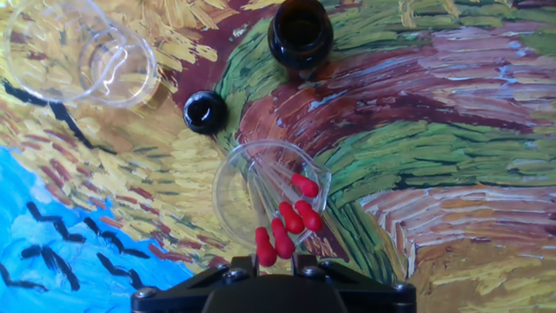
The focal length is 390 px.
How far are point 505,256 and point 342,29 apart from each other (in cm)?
28.0

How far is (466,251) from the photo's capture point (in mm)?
399

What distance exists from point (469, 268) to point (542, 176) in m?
0.116

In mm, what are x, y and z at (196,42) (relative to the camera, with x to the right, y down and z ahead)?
(-85, -113, 400)

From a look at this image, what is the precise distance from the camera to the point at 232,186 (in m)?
0.404

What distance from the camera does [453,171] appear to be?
0.396 m

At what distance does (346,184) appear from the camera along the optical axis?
0.401 meters

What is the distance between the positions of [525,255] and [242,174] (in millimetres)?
296

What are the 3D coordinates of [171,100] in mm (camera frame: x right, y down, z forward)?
(-112, -54, 404)

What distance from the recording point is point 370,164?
399mm

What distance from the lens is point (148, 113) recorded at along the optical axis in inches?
15.97

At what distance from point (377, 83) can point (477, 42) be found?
0.105m

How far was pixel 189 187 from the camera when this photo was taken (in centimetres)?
40.7

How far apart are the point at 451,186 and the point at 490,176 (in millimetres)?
39

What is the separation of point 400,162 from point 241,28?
0.210 meters

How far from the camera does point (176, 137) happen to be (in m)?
0.405

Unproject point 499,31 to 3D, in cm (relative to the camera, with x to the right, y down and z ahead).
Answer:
(21.6, -12.0, 39.0)

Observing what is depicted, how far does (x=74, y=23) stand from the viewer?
0.404m
